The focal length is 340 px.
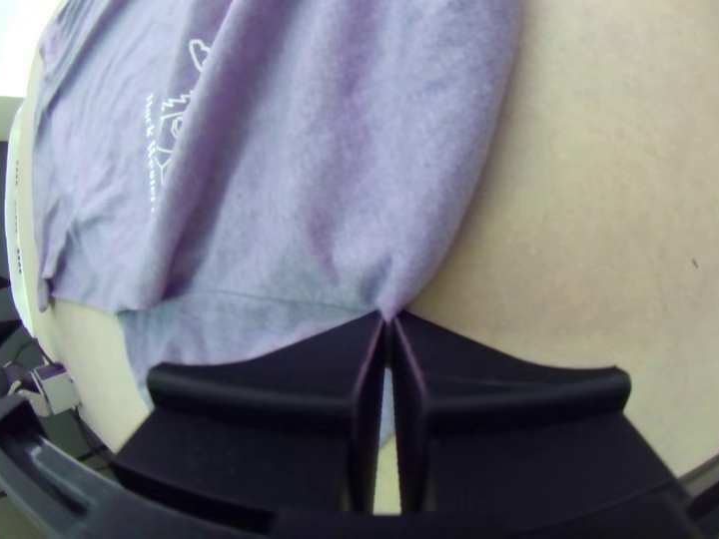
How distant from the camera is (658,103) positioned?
0.067m

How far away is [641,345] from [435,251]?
0.267 ft

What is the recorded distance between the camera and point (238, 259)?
0.138m

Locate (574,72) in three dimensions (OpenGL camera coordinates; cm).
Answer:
(6.6, 6.0, -7.8)

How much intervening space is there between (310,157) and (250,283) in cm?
5.9

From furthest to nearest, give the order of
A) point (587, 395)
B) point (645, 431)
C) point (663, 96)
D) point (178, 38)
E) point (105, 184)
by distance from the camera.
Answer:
point (105, 184)
point (178, 38)
point (645, 431)
point (663, 96)
point (587, 395)

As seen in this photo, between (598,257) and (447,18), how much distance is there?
87 mm

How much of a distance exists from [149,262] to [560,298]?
0.179m

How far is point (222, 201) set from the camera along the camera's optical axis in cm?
13.7

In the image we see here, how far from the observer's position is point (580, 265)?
9.1cm

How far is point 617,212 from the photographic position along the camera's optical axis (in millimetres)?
82

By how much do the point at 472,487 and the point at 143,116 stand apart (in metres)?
0.227

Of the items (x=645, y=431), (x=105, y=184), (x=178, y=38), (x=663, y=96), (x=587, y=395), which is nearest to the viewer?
(x=587, y=395)

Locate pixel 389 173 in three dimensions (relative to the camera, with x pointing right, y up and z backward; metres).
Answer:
(0.009, 0.030, -0.103)

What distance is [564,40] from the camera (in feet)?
0.249

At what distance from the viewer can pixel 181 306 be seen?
0.162m

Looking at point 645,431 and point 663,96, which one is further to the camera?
point 645,431

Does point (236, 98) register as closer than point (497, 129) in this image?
No

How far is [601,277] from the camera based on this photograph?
0.089 m

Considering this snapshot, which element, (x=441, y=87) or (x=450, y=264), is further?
(x=450, y=264)

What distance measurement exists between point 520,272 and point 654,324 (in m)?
0.054

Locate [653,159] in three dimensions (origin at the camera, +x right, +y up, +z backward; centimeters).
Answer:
(9.1, 3.2, -7.3)

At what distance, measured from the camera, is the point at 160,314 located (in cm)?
17.3
